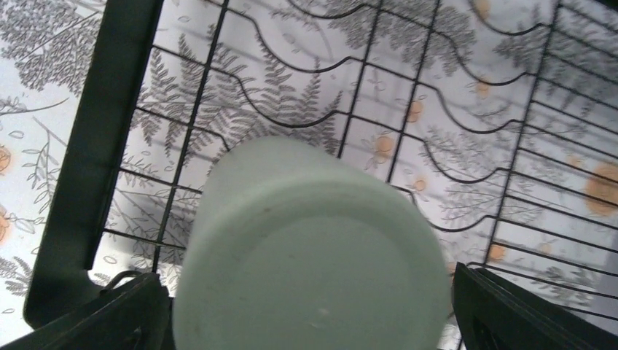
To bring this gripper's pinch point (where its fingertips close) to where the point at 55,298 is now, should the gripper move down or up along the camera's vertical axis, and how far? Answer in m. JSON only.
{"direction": "down", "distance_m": 0.022}

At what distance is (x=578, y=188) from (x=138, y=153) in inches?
13.73

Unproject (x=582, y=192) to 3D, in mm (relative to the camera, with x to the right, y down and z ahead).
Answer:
(237, 13, 269)

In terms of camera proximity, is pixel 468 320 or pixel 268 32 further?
pixel 268 32

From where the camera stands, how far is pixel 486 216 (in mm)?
251

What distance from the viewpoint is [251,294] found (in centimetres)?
7.0

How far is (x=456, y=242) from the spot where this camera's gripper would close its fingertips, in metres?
0.191

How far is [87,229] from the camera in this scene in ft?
0.532

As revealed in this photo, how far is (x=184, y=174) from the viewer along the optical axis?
203 millimetres

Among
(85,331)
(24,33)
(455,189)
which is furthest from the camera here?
(455,189)

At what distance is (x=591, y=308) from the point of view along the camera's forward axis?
0.917ft

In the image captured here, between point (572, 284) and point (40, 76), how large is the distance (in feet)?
1.412

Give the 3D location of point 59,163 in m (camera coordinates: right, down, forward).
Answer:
(-0.153, -0.009, 0.189)

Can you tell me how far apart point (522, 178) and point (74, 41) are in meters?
0.335

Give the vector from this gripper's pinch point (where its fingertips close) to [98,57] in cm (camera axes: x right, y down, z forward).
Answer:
(-9.2, -8.5, 3.6)

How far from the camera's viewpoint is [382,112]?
0.228m

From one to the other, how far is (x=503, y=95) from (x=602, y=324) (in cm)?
23.1

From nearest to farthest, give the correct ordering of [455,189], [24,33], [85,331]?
[85,331]
[24,33]
[455,189]

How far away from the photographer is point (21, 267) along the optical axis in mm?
189

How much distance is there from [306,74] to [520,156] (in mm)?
187

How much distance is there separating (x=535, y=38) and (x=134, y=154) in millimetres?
312

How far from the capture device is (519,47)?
0.246 m

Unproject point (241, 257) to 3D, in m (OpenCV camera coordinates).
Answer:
(-0.015, 0.017, 0.068)

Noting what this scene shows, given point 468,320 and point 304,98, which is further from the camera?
point 304,98

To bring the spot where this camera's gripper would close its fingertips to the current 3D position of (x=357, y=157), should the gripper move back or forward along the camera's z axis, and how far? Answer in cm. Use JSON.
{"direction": "forward", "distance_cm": 13.0}

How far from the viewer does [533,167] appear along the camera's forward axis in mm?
257

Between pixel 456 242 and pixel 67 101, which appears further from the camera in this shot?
pixel 456 242
